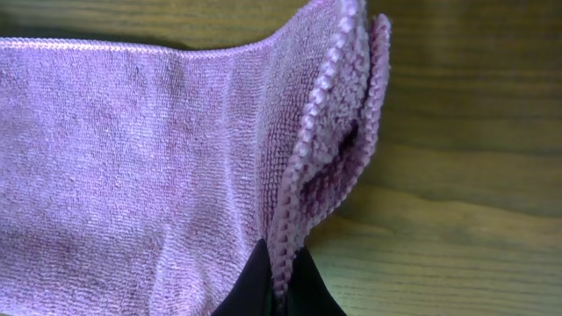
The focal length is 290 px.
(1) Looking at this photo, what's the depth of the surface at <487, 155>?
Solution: 14.0 cm
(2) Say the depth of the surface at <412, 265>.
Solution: 14.7 cm
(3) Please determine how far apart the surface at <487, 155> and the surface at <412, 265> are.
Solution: 6.7 cm
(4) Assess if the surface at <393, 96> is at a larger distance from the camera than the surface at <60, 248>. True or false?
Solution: false
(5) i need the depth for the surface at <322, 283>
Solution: 6.4 cm
